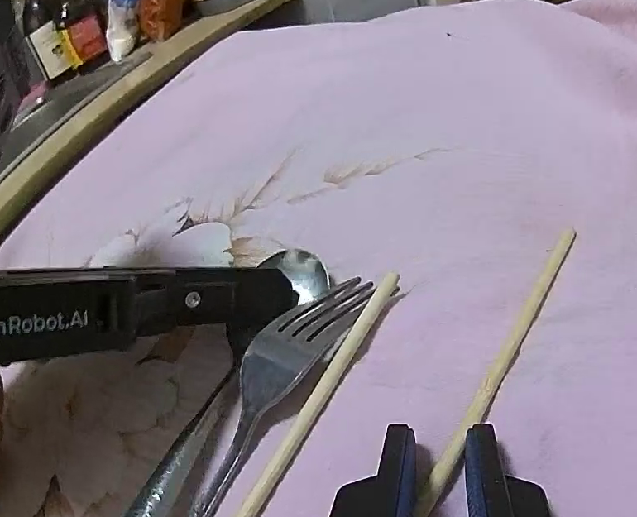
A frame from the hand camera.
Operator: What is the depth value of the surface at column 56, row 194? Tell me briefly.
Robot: Looks like 37.0 centimetres.
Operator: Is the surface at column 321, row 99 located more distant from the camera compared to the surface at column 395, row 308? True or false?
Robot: true
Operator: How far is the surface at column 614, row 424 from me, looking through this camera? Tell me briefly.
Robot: Depth: 10.5 centimetres.
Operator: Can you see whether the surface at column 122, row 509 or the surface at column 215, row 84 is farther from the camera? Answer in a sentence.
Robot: That would be the surface at column 215, row 84.
